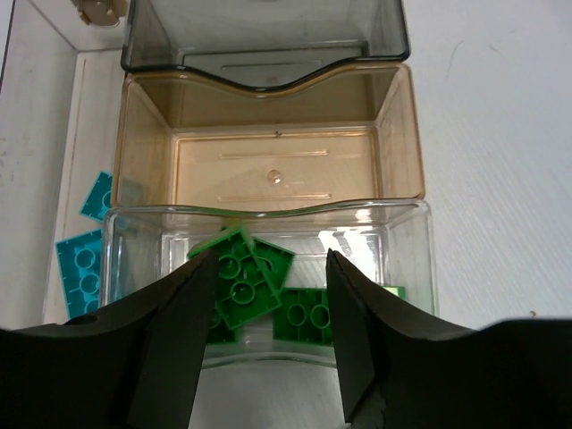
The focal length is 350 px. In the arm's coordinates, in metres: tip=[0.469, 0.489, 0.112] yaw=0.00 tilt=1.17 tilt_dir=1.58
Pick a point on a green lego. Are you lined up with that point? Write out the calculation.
Green lego: at (247, 295)
Going straight down, the gripper lands at: (277, 274)
Error right in the image ≈ -0.016 m
Error up in the image ≈ -0.012 m
Image right, in the arm's axes = (cos(yaw), sin(yaw)) = (cos(0.00), sin(0.00)) = (1.000, 0.000)
Image up, in the arm's axes = (-sin(yaw), cos(yaw)) = (0.000, 1.000)
Move = error right * image right + error up * image up = -0.016 * (1.000, 0.000) + (-0.012) * (0.000, 1.000) = (-0.016, -0.012) m
Goal = tip + move = (0.469, 0.489) + (-0.016, -0.012) = (0.453, 0.477) m
Distance to move = sqrt((-0.016)^2 + (-0.012)^2) = 0.02000 m
Lined up (within 0.02 m)? 0.02000 >= 0.02, so no
